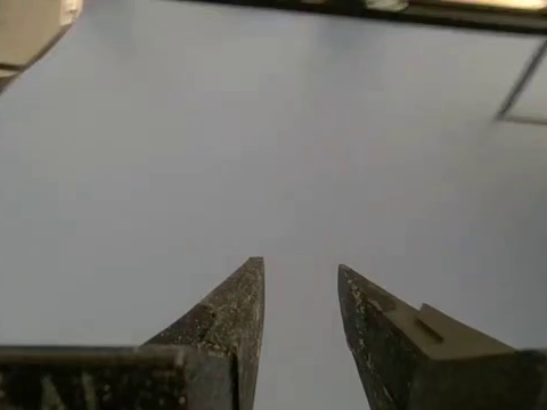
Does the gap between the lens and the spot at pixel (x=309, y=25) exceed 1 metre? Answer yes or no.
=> No
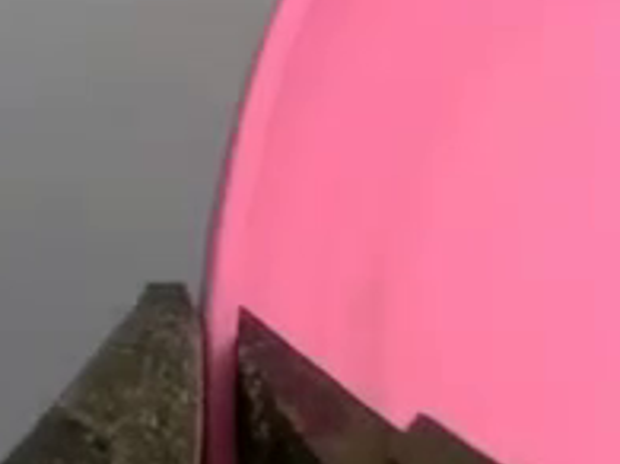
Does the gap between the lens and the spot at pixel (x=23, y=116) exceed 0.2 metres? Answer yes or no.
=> Yes
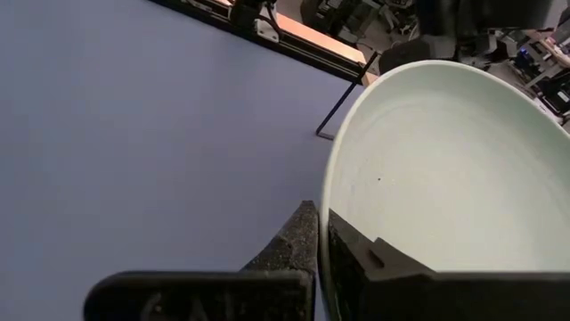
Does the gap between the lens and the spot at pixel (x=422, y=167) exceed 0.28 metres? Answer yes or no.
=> No
